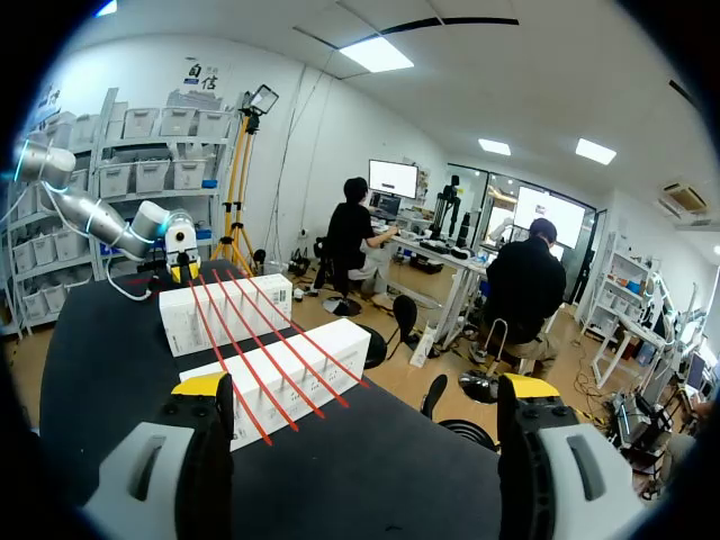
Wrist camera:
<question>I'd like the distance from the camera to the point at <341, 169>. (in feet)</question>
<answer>10.3</answer>
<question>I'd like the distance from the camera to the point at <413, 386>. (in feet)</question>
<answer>4.7</answer>
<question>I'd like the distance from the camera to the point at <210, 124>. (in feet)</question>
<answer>4.2</answer>
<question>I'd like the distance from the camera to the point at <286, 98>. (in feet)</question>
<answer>6.7</answer>
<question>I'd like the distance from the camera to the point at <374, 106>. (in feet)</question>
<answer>10.0</answer>
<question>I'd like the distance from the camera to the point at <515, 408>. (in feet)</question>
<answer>0.2</answer>
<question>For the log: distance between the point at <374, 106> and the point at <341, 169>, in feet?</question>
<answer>4.1</answer>
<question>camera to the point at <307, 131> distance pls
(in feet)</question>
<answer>8.1</answer>
